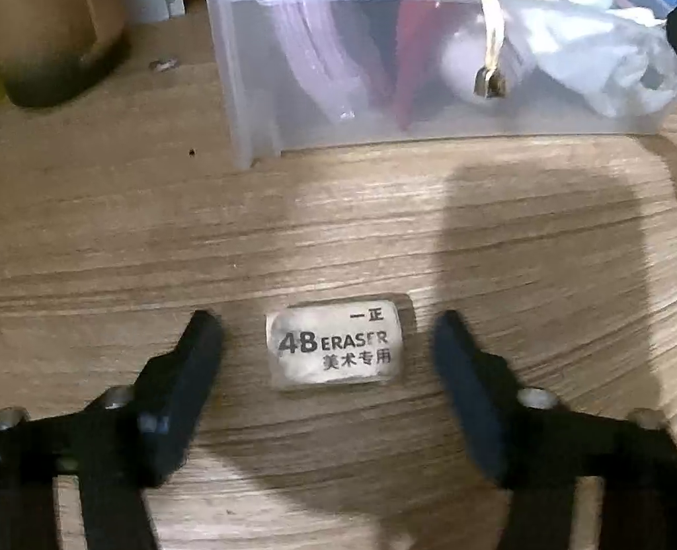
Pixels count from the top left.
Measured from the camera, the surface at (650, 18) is 116 millimetres away.
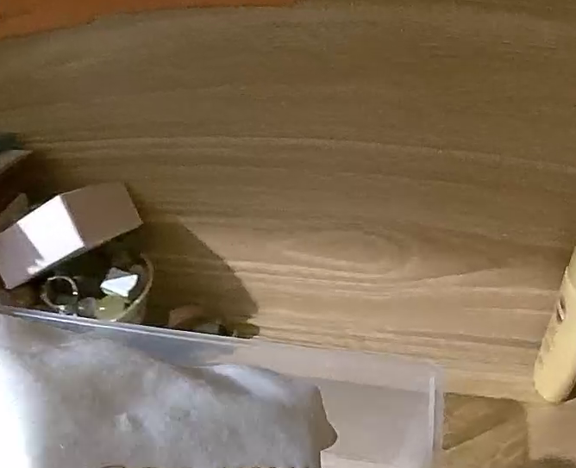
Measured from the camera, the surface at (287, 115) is 304 millimetres away.
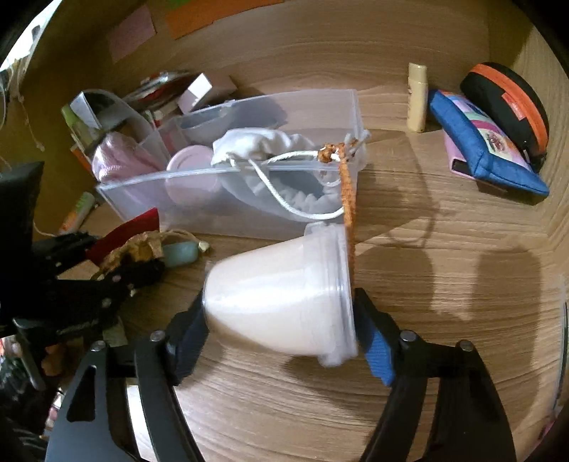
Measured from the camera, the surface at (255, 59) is 266 millimetres away.
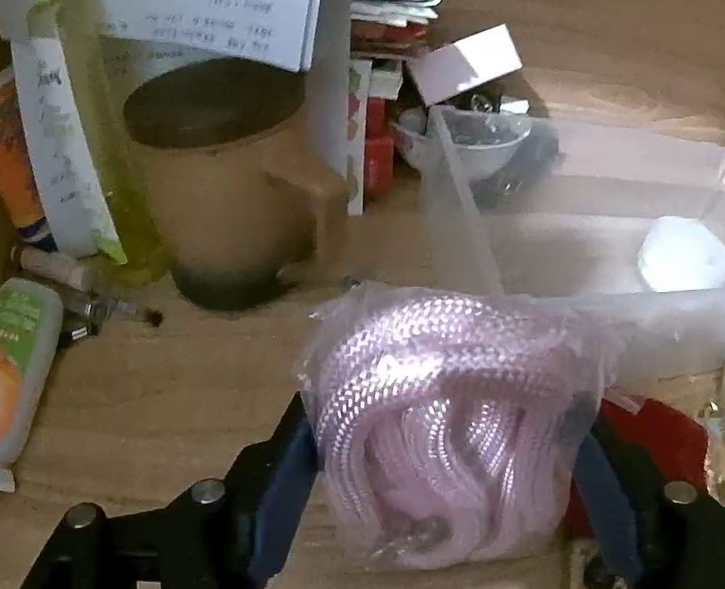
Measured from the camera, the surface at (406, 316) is 99 millimetres away.
